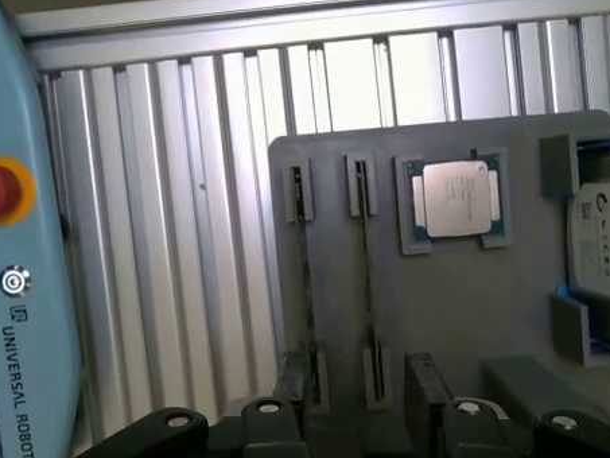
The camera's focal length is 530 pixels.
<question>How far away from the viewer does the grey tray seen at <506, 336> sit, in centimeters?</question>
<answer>31.9</answer>
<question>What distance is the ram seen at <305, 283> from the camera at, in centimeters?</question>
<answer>31.8</answer>
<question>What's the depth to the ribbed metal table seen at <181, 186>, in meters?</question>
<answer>0.329</answer>
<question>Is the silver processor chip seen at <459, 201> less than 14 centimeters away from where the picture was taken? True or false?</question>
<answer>False</answer>
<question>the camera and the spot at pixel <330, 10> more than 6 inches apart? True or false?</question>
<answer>True</answer>
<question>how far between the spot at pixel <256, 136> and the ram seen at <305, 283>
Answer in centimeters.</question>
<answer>9.4</answer>
